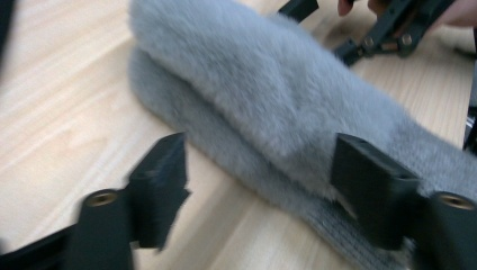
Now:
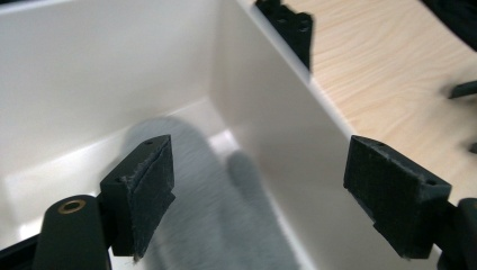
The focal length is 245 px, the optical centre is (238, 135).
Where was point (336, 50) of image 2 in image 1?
out of view
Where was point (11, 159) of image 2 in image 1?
out of view
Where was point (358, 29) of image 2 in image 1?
out of view
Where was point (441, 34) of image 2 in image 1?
out of view
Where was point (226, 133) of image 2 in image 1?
out of view
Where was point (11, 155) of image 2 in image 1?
out of view
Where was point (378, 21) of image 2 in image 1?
out of view
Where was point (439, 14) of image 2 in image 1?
out of view
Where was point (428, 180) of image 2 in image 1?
on the gripper
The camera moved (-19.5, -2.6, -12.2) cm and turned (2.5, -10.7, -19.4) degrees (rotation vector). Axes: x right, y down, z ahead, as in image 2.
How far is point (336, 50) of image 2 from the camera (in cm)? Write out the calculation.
Match in image 1: out of view, so can't triangulate
Depth ≈ 36.6 cm
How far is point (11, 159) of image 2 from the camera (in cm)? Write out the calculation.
Match in image 1: out of view, so can't triangulate
Depth ≈ 20.4 cm
